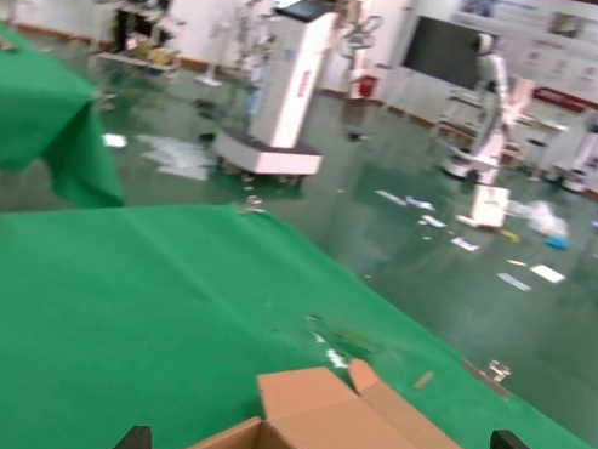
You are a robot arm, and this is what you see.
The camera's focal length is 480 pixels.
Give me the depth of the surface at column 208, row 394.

48cm

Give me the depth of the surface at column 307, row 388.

48cm

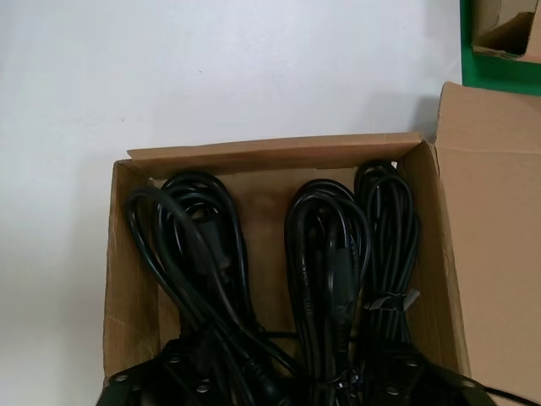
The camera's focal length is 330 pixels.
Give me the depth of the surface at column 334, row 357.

19cm

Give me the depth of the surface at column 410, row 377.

11cm

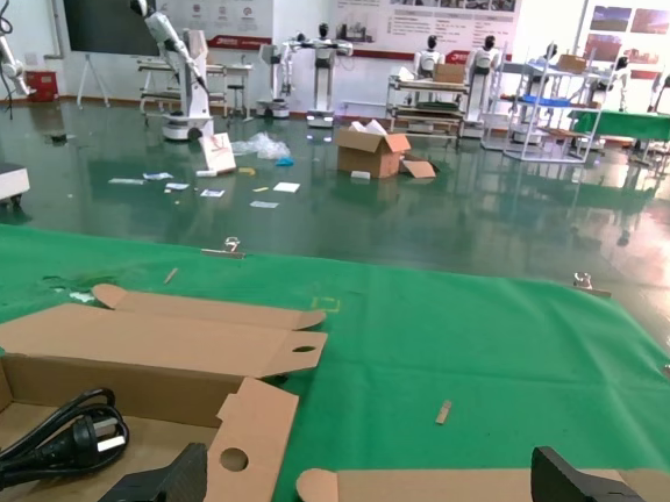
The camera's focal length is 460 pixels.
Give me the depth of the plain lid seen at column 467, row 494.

35cm

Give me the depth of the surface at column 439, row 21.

533cm

